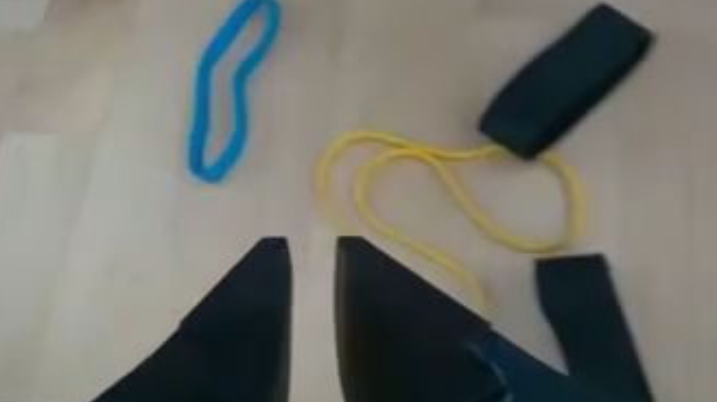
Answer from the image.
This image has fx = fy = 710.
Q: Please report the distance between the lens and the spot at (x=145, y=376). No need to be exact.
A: 0.06 m
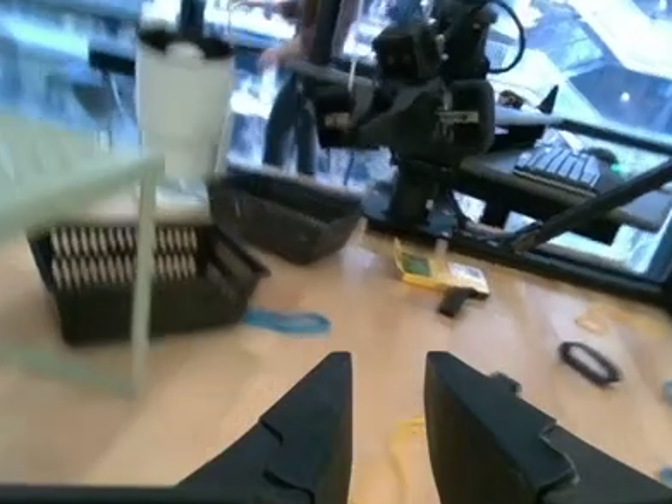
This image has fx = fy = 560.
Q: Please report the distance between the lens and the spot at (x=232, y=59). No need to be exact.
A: 0.61 m
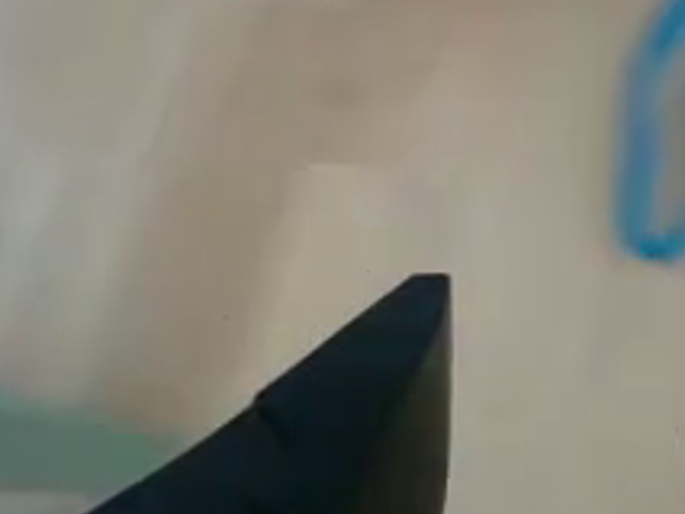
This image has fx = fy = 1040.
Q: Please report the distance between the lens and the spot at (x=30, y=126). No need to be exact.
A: 0.33 m
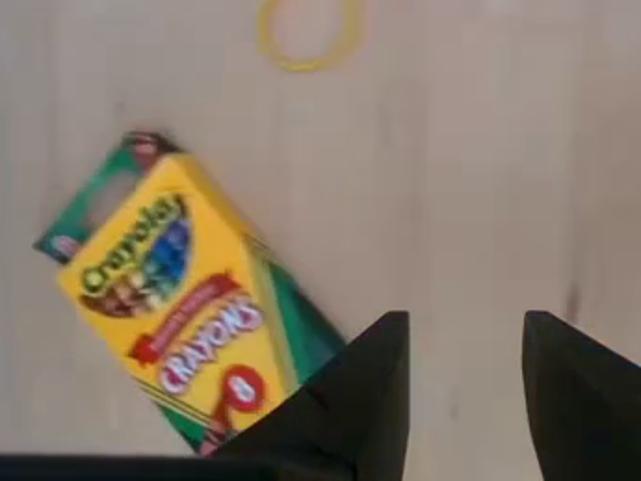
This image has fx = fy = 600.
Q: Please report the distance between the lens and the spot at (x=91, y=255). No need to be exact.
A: 0.23 m
